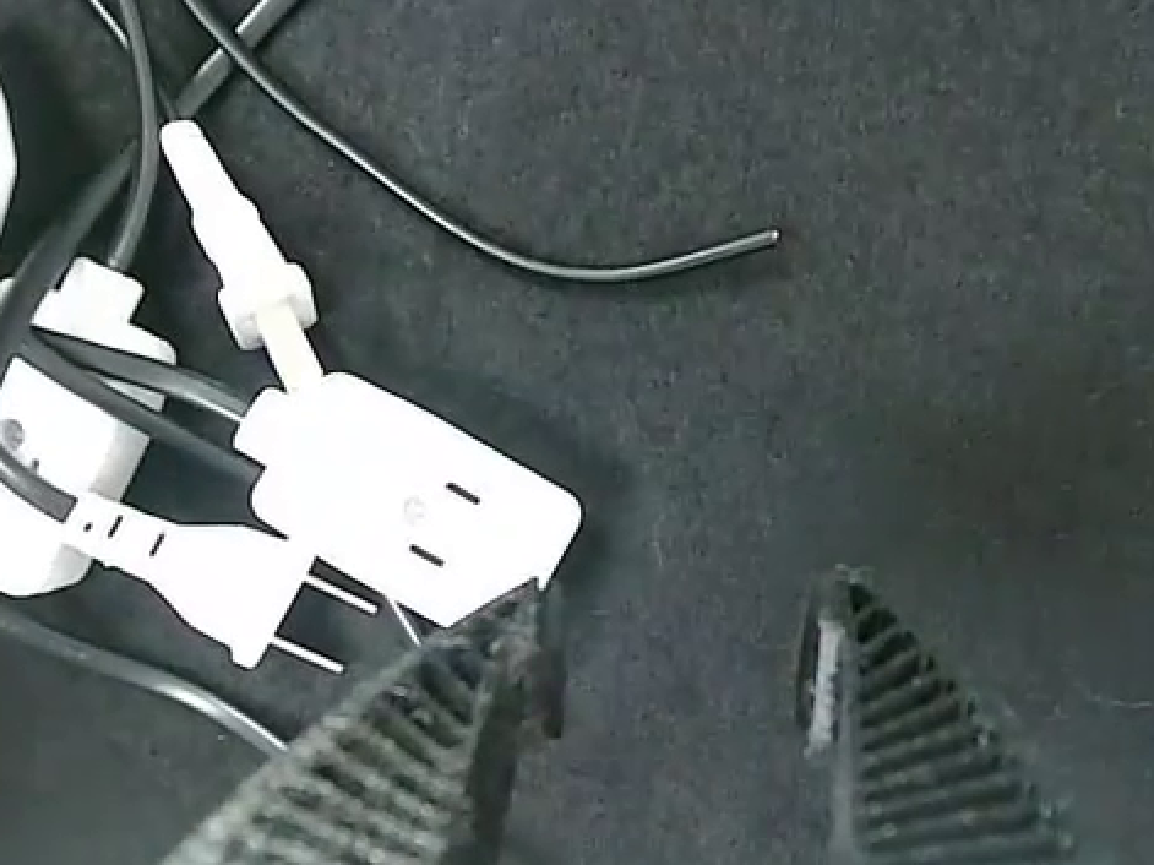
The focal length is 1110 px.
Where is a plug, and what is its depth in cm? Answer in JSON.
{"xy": [233, 581], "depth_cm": 19.0}
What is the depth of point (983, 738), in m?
0.103
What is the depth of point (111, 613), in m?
0.203
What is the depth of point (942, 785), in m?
0.097
